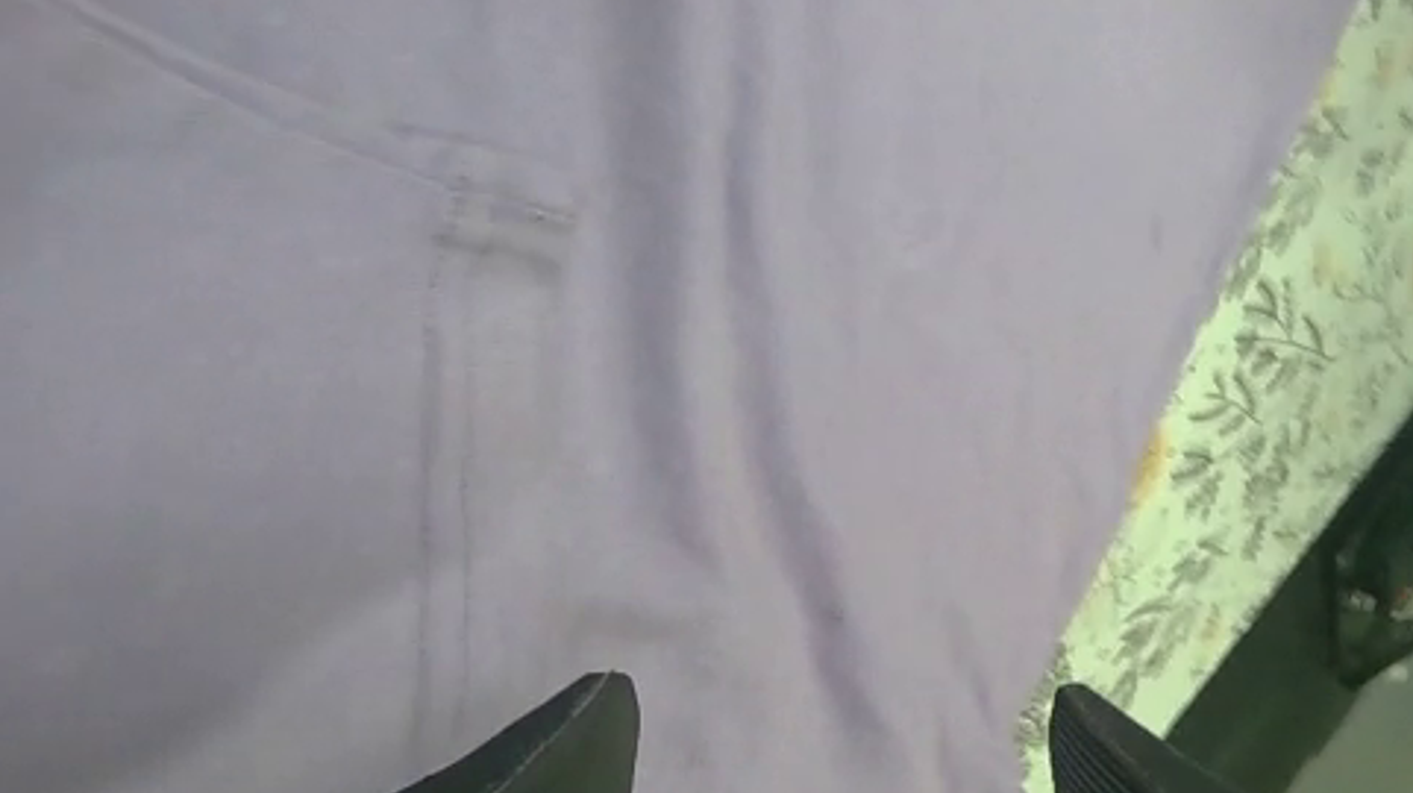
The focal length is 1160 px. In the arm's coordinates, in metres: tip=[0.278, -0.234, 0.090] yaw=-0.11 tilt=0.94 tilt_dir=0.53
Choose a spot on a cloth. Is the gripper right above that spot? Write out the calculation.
Cloth: at (497, 274)
Going straight down, the gripper lands at: (516, 561)
Error right in the picture ~ 0.002 m
Error up in the picture ~ 0.047 m
Picture right, in the arm's axes = (cos(yaw), sin(yaw)) = (cos(-0.11), sin(-0.11)) = (0.994, -0.110)
Picture up, in the arm's axes = (-sin(yaw), cos(yaw)) = (0.110, 0.994)
Move = error right * picture right + error up * picture up = 0.002 * (0.994, -0.110) + 0.047 * (0.110, 0.994) = (0.007, 0.046) m
Target = tip + move = (0.278, -0.234) + (0.007, 0.046) = (0.285, -0.188) m
Length of the move = sqrt(0.007**2 + 0.046**2) = 0.047 m
Lined up (within 0.02 m)? 0.047 >= 0.02, so no
